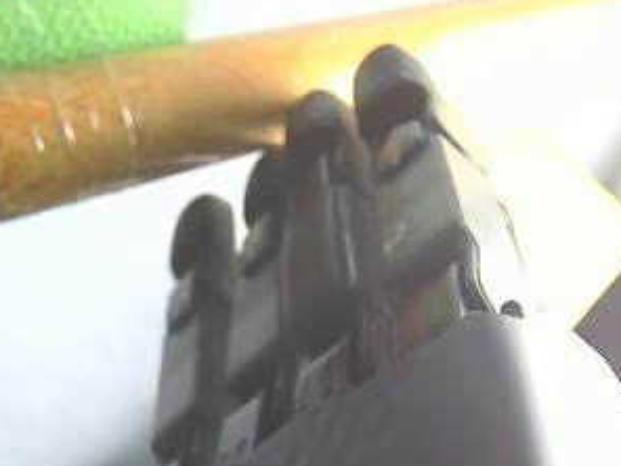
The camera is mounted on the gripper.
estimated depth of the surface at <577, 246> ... 41 cm
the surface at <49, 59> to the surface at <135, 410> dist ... 32 cm
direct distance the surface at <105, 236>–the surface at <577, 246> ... 27 cm
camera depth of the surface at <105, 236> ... 30 cm
